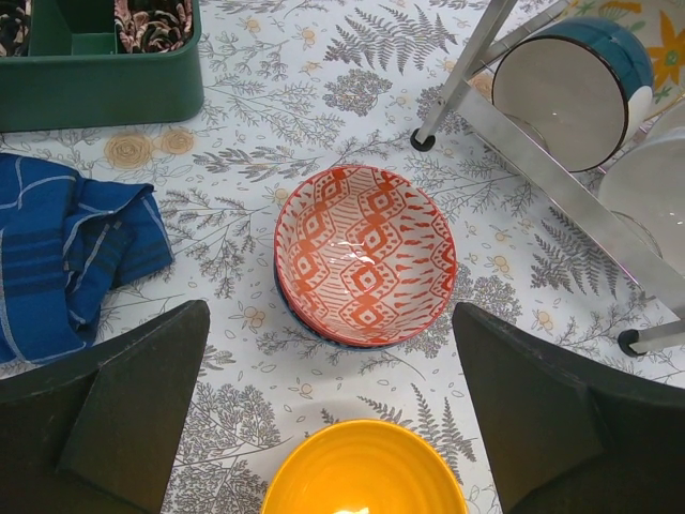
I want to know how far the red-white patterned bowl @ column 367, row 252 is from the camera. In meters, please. ~0.31 meters
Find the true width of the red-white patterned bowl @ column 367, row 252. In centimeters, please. ~12 centimeters
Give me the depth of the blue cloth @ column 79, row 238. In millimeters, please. ~270 millimeters
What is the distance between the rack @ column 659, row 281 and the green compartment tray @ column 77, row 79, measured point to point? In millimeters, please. ~460 millimeters
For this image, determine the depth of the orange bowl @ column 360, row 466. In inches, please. ~11 inches
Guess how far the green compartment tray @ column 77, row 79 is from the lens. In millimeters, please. ~303 millimeters
